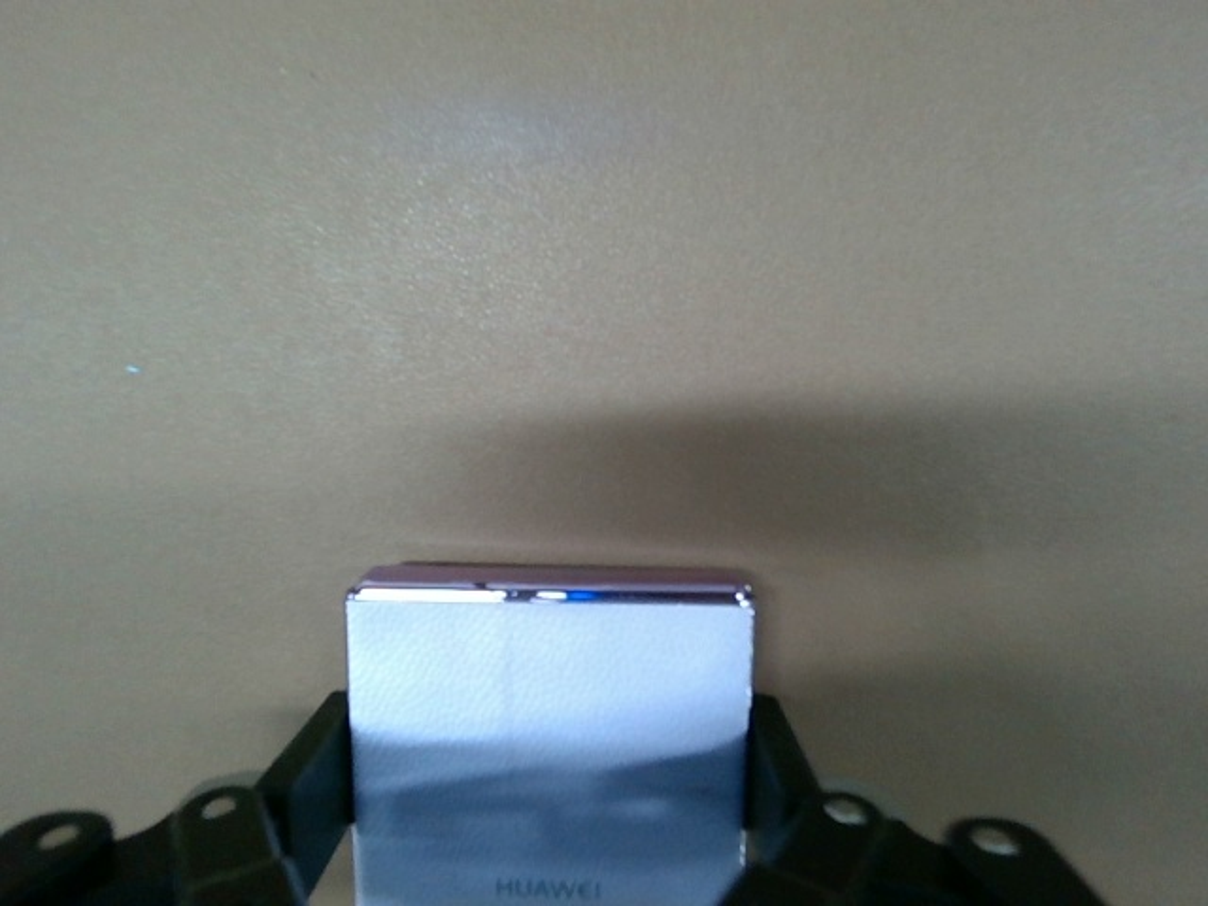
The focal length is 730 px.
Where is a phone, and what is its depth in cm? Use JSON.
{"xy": [548, 716], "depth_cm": 13.2}
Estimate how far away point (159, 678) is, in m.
0.154
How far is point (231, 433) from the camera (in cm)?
14.7
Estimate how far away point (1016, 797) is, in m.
0.145
